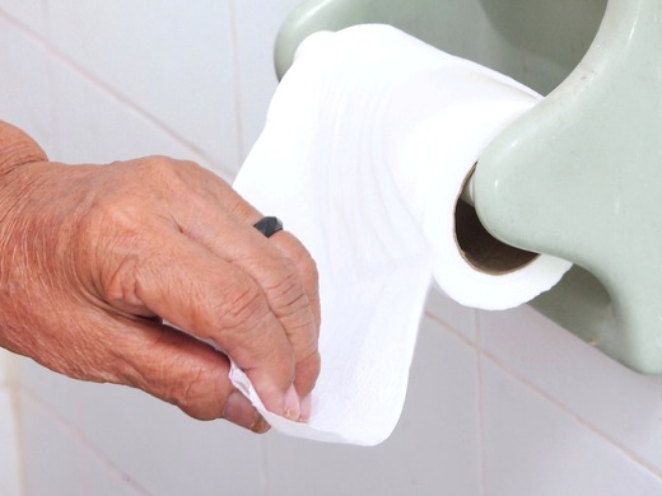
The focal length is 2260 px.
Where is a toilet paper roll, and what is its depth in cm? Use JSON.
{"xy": [383, 207], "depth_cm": 84.2}
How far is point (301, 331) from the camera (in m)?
0.83
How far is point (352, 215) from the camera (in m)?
0.86
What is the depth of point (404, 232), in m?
0.83
